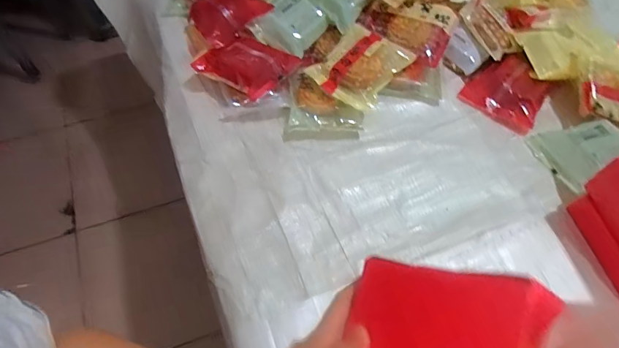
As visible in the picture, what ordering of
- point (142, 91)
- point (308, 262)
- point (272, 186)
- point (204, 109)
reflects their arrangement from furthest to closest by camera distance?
point (142, 91) → point (204, 109) → point (272, 186) → point (308, 262)

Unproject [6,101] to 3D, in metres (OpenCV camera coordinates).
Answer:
(-1.072, -0.257, 1.455)

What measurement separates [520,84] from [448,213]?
0.239m

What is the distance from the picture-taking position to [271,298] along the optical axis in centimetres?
48.5

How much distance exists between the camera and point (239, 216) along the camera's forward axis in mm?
546

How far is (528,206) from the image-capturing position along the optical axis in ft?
1.815

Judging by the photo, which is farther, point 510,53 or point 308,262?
point 510,53

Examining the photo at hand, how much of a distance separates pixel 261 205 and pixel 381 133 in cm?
20.3

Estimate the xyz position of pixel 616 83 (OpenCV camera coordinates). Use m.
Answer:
(0.426, -0.126, 0.593)

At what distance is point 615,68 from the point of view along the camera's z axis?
0.606 metres

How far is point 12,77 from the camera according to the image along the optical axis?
4.868ft

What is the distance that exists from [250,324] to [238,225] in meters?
0.126

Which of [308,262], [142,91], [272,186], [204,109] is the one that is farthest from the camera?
[142,91]

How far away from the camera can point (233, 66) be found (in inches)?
23.80

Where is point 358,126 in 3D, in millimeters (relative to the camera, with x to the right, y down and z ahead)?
(71, -68, 610)

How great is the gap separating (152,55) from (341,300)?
0.757 m

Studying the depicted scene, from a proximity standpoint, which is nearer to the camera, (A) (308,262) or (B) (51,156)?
(A) (308,262)

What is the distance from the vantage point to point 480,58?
663 millimetres

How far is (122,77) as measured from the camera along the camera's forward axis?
1.431m

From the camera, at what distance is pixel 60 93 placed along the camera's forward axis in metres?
1.477

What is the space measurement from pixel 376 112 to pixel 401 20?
0.147 meters

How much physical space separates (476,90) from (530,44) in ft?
0.331

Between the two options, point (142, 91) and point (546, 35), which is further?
point (142, 91)
